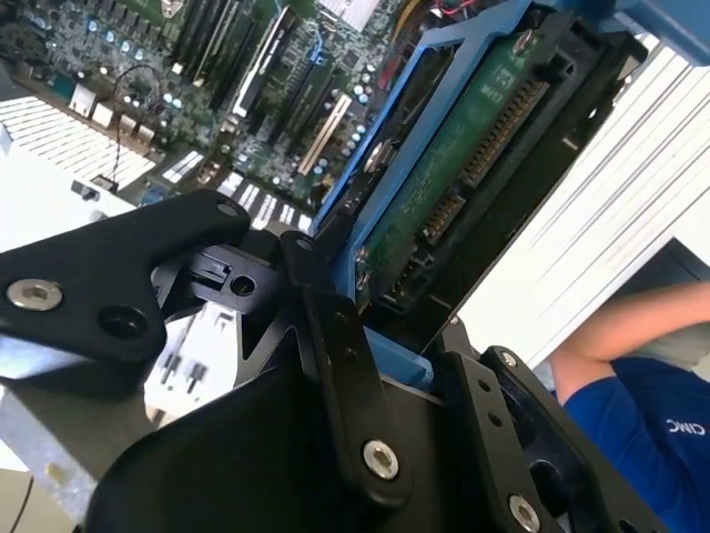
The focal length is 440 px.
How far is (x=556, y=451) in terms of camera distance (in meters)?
0.100

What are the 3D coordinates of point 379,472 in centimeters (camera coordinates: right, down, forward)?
(0.4, 3.0, 6.4)

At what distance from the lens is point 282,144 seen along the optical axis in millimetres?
440

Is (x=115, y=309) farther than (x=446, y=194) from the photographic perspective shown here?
No

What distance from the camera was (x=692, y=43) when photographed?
0.283ft

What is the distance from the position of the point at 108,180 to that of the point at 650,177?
21.42 inches

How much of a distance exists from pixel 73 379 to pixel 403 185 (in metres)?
0.095

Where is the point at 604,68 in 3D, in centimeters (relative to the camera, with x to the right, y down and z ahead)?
(5.4, -4.2, 9.3)

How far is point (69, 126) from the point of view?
37.2 cm

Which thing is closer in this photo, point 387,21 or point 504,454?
point 504,454

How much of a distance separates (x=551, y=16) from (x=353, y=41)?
334 millimetres

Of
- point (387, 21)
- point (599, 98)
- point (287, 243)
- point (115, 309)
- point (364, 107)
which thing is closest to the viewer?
point (115, 309)

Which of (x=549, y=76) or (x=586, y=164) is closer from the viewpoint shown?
(x=549, y=76)

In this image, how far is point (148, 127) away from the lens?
1.389 ft

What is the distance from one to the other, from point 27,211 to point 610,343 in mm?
848

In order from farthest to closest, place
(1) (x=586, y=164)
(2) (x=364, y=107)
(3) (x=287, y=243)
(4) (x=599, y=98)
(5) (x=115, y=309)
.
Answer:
(1) (x=586, y=164) > (2) (x=364, y=107) > (3) (x=287, y=243) > (4) (x=599, y=98) > (5) (x=115, y=309)

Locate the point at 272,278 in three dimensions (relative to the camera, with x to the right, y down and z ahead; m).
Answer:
(-0.020, 0.003, 0.109)

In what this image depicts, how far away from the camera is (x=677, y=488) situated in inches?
24.91

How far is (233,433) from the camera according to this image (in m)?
0.068

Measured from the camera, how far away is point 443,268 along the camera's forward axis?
0.112 m

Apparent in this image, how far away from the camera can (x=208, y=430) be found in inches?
2.60

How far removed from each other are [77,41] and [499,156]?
445mm

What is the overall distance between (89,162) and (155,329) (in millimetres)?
325
